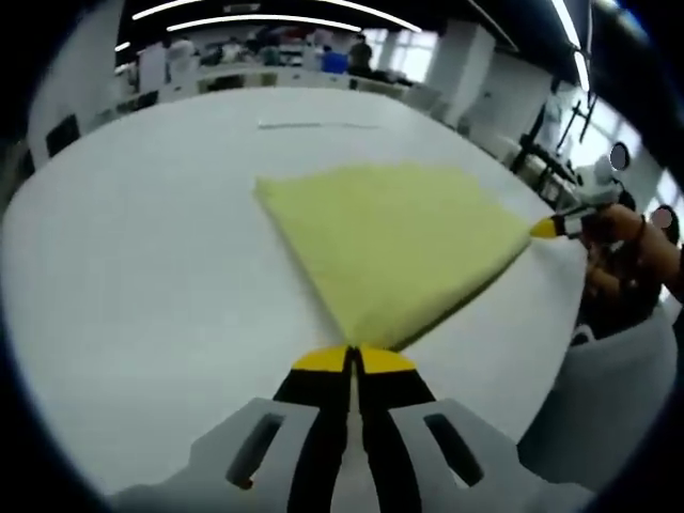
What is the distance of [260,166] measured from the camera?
0.266 meters

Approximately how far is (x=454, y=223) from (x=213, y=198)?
274 millimetres

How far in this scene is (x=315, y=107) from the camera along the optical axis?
0.534 meters

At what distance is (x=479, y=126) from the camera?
3.644 metres

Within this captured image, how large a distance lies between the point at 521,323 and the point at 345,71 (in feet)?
9.399

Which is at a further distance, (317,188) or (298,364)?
(317,188)

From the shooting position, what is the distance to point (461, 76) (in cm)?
282.0

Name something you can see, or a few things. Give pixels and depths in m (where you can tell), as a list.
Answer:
- white table (138, 278)
- yellow garment (390, 241): 0.199 m

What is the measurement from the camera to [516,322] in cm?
17.9

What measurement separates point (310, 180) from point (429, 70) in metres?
5.164

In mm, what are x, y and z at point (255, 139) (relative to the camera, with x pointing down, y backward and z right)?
(-188, -327, -159)

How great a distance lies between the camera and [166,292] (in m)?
0.129

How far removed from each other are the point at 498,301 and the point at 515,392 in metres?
0.096

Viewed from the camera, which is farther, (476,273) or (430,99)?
(430,99)

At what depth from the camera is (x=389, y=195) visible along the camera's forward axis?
0.841 feet

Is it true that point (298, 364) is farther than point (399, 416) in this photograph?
Yes

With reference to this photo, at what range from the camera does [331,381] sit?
3.14 inches

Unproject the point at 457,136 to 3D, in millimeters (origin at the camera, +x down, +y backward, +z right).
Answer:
(-438, -719, 410)
